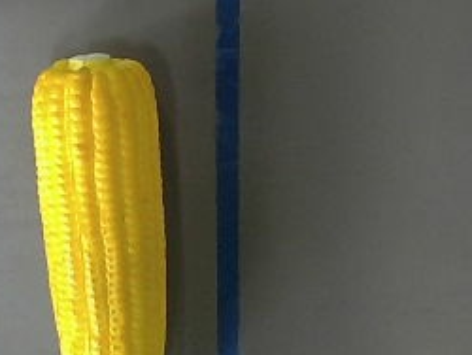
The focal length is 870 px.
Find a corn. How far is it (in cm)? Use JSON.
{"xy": [93, 101], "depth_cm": 32.7}
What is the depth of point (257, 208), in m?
0.386
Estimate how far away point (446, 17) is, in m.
0.370
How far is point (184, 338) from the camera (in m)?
0.398
